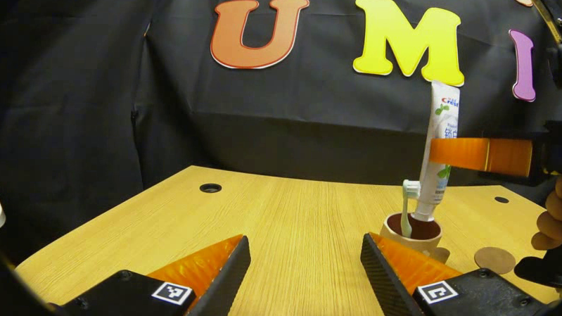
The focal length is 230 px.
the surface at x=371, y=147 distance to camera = 58.5 cm
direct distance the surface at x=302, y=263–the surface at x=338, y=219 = 15.5 cm
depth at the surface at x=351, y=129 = 58.0 cm
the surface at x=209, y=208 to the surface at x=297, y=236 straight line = 18.3 cm
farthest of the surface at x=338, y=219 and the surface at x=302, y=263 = the surface at x=338, y=219
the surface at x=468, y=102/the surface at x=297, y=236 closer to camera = the surface at x=297, y=236
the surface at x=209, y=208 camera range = 41.5 cm
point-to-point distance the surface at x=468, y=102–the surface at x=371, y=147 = 37.0 cm
